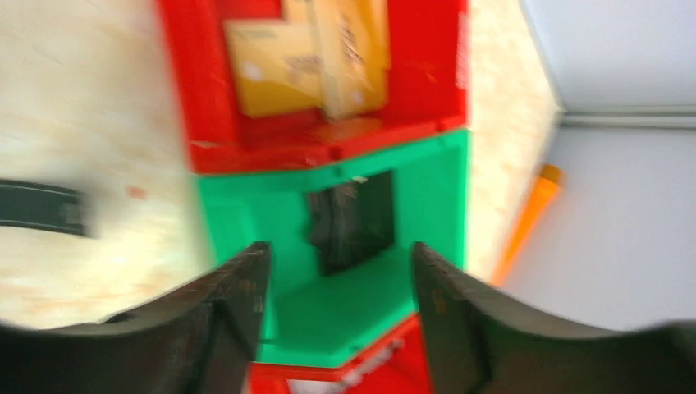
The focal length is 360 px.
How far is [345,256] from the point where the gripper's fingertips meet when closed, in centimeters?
14.6

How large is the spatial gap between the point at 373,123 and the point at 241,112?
0.286 ft

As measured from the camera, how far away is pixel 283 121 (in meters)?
0.240

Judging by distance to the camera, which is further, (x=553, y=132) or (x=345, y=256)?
(x=553, y=132)

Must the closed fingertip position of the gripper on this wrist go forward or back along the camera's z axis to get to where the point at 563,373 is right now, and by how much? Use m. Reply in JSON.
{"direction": "back", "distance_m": 0.097}

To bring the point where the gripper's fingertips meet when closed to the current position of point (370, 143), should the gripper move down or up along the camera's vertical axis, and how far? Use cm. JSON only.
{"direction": "up", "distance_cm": 5.1}

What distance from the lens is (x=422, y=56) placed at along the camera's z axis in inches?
10.03

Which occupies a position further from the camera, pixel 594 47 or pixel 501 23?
pixel 594 47

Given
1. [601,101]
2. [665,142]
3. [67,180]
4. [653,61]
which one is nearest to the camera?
[67,180]

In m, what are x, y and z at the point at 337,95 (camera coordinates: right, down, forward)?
(-0.008, -0.075, 0.257)

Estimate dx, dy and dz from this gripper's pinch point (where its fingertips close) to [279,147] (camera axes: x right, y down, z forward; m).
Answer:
(-0.031, -0.047, 0.032)

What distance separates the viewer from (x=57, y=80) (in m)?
0.165

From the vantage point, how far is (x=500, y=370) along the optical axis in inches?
2.73

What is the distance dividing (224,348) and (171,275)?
13.9cm

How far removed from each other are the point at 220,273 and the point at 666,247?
1.836 ft

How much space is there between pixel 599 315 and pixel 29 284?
22.61 inches

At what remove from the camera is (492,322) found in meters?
0.072

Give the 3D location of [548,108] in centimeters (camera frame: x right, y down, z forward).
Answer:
(29.9, -13.5, 52.5)

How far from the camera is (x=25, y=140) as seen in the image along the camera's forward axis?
0.162m

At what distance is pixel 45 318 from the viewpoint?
0.180m

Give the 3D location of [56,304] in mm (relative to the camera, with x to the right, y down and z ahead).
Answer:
(-151, 55, 181)

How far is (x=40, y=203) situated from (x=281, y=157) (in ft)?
0.372

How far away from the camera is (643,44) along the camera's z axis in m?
0.418

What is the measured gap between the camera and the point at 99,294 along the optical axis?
194 millimetres

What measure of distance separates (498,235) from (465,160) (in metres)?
0.279

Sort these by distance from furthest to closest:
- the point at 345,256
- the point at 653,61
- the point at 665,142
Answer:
the point at 665,142, the point at 653,61, the point at 345,256
